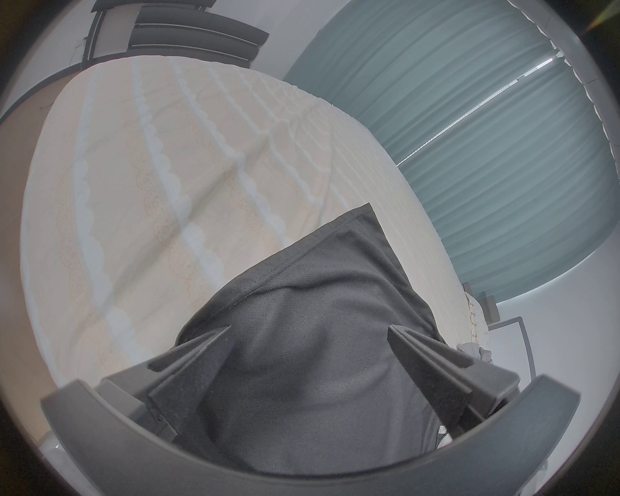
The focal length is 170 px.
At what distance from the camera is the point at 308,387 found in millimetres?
114

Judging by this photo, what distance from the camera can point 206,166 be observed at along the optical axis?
14.0 cm

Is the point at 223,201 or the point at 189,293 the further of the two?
the point at 223,201

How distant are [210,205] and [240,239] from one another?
41mm

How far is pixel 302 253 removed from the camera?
16.3cm

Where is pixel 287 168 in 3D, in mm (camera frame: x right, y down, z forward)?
(-30, -108, 215)

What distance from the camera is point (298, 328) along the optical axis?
131 millimetres

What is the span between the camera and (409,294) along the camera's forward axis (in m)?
0.28

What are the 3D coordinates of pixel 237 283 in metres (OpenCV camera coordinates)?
(-0.050, 0.024, 0.110)

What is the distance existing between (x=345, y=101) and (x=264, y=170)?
1.72 meters

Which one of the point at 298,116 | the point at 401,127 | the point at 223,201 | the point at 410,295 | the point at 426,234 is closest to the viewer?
the point at 223,201

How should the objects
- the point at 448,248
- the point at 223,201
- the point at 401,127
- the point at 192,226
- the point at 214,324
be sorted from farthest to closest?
the point at 448,248, the point at 401,127, the point at 223,201, the point at 192,226, the point at 214,324

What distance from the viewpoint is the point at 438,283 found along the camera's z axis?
0.50 metres

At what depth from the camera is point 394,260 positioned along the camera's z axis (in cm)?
28.9

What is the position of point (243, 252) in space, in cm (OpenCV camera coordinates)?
(-5.6, 0.4, 13.6)

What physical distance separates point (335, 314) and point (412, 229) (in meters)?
0.49

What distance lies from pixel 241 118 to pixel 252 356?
11.96 inches

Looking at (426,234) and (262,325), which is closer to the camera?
(262,325)

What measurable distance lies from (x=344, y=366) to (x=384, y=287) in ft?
0.43

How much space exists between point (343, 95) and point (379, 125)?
478 millimetres

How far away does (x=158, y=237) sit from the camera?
0.312 feet

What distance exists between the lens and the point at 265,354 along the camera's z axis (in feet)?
0.35
